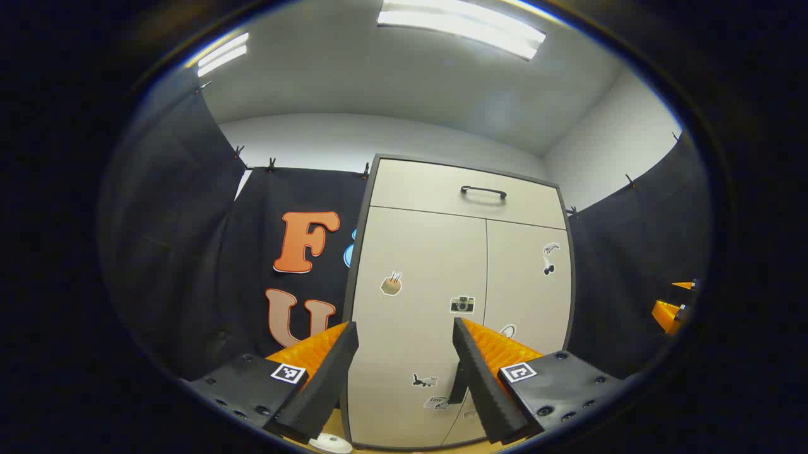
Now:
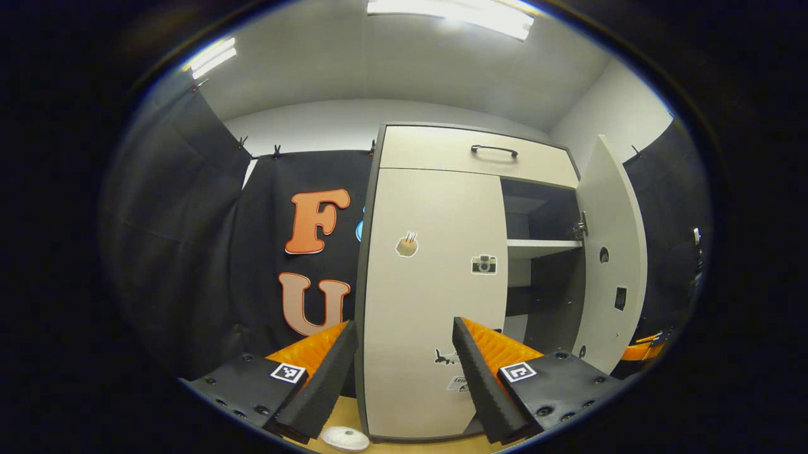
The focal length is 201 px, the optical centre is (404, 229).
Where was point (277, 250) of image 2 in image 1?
[265, 266]
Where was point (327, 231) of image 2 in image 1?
[315, 252]
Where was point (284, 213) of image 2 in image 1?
[274, 230]
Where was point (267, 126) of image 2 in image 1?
[264, 135]
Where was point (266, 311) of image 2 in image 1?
[252, 324]
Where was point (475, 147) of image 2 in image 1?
[464, 188]
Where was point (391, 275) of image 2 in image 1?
[376, 310]
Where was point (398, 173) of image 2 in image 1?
[389, 212]
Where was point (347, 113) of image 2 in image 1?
[345, 129]
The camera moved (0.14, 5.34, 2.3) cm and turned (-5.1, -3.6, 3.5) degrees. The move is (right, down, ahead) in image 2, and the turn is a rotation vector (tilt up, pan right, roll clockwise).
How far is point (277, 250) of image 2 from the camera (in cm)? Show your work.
In image 1: (265, 266)
Lens distortion: too large to triangulate
Estimated depth ≈ 78.4 cm
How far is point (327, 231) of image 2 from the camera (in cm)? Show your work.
In image 1: (315, 252)
Lens distortion: small
Without the rotation = (315, 252) rotated by (5.1, 3.6, -3.5) degrees = (331, 238)
Disparity in y = 238 - 231 = 7 px, too small to triangulate
Estimated depth ≈ 82.4 cm
